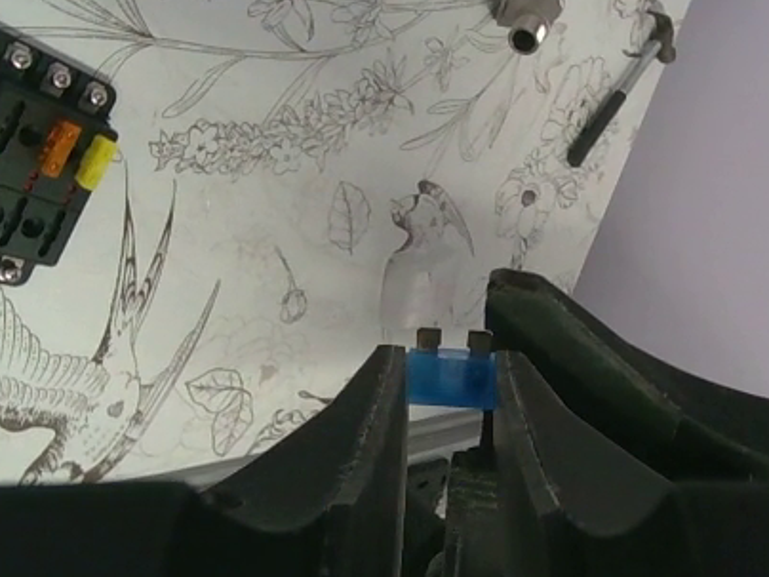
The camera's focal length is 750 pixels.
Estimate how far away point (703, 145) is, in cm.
72.1
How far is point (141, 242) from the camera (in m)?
0.328
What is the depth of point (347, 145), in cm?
40.9
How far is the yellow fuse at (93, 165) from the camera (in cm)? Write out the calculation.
Actual size ≈ 2.0 cm
Endpoints: (83, 186), (108, 137)
Size in the image = √((108 - 83)² + (186 - 137)²) = 55 px
Distance from the camera = focal length · actual size / size in the image = 750 · 2.0 / 55 = 27.3 cm
